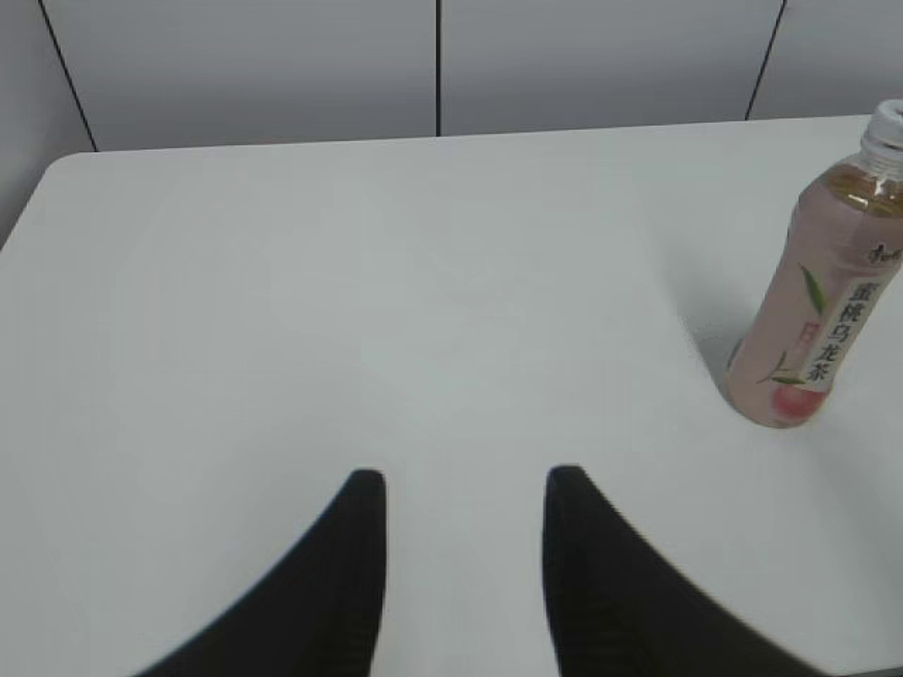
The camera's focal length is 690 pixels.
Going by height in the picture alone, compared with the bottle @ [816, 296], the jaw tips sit lower.
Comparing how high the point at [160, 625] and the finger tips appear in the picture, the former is lower.
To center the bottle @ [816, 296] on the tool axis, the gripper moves 202 millimetres right and 57 millimetres down.
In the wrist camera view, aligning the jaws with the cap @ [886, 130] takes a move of 212 millimetres right and 37 millimetres up.
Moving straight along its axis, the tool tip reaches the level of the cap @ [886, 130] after 259 millimetres.
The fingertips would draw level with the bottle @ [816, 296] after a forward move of 276 millimetres.
